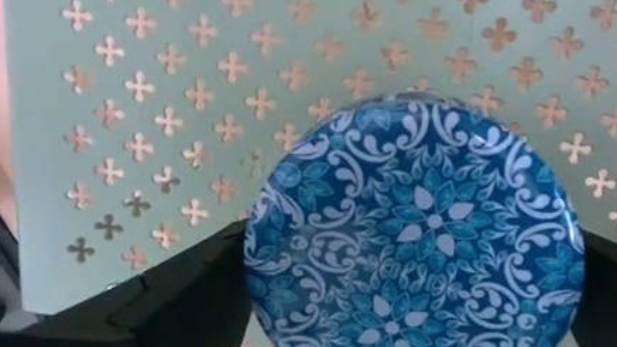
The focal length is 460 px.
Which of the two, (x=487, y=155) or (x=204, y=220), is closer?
(x=487, y=155)

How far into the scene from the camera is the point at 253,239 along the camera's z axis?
0.093m

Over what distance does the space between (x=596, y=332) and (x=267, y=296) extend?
0.212 ft

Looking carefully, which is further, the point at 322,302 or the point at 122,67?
the point at 122,67

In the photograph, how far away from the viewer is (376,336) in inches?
3.80

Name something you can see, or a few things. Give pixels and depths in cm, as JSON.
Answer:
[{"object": "blue holder", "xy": [415, 248], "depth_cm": 9.0}, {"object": "green mat", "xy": [137, 61], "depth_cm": 14.9}]

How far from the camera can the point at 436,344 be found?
0.310ft

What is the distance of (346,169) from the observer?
0.089 meters

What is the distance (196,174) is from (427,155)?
89mm

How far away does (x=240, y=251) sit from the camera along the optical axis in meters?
0.094

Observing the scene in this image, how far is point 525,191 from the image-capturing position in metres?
0.083

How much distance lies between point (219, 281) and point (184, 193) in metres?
0.077

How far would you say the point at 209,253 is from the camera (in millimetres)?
87

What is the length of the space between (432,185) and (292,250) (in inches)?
1.22

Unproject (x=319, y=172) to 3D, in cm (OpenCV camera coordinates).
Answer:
(0.3, 0.0, 9.0)

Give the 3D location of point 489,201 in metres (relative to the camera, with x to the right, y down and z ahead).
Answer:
(0.035, 0.005, 0.085)

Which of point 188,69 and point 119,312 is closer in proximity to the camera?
point 119,312

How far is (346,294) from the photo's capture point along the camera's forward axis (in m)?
0.096
